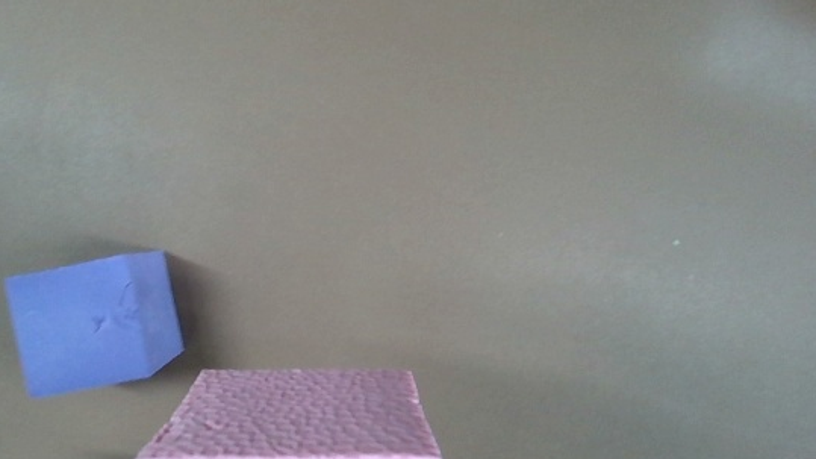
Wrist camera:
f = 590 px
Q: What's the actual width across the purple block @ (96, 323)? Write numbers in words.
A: eight centimetres
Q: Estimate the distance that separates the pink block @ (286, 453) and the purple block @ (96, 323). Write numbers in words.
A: twenty centimetres
